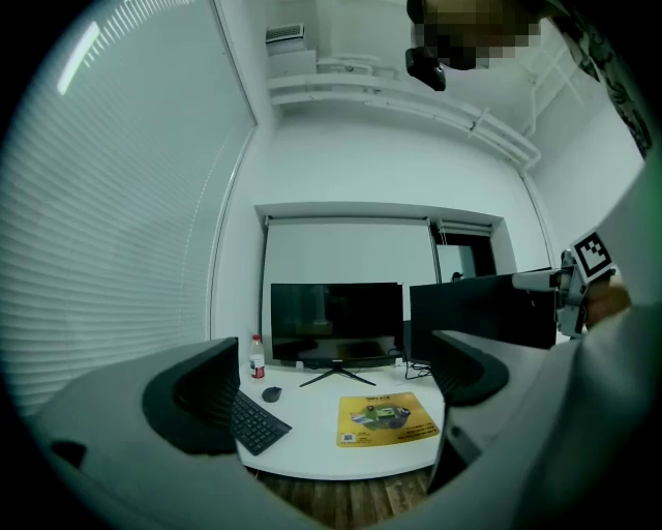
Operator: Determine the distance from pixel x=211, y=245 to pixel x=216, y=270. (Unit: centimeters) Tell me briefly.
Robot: Pixel x=216, y=270 lies at a distance from pixel x=211, y=245 of about 12.2 cm.
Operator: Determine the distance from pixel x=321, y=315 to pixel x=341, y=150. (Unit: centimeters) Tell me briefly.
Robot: Pixel x=341, y=150 lies at a distance from pixel x=321, y=315 of about 123.2 cm.
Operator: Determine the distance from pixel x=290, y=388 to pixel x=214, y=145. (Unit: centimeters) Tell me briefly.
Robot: Pixel x=214, y=145 lies at a distance from pixel x=290, y=388 of about 118.1 cm.
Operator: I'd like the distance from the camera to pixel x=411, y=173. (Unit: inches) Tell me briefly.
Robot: Along the camera's viewing axis, pixel x=411, y=173 is 41.7 in out.
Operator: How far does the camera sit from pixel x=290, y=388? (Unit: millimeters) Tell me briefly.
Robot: From where the picture was taken, pixel x=290, y=388 is about 542 mm away.
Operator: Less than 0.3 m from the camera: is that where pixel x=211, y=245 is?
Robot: nope
